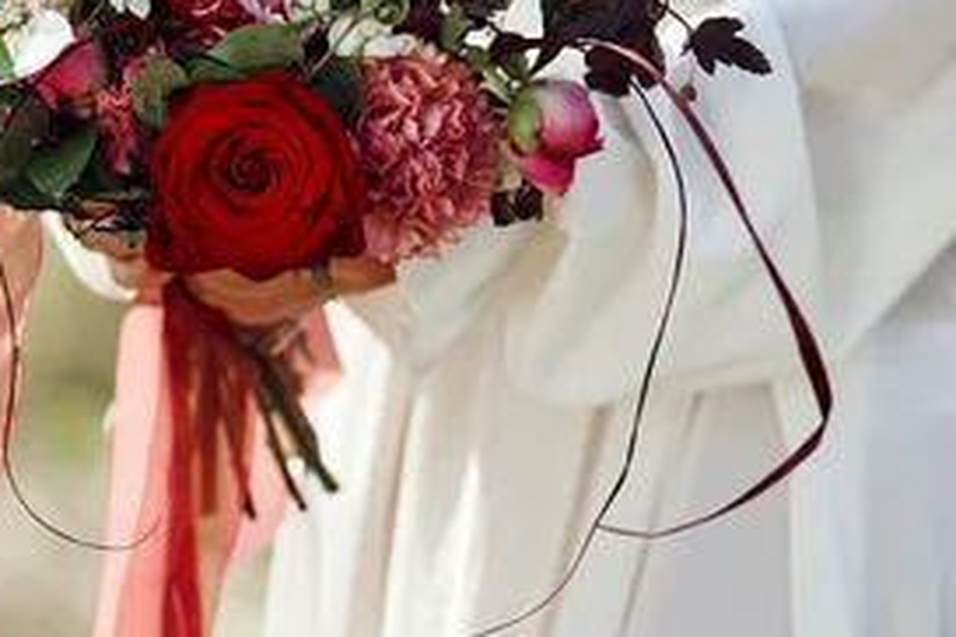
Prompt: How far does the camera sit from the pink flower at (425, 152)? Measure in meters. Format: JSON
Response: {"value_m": 1.4}

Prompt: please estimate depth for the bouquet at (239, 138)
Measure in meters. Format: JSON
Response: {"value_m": 1.4}

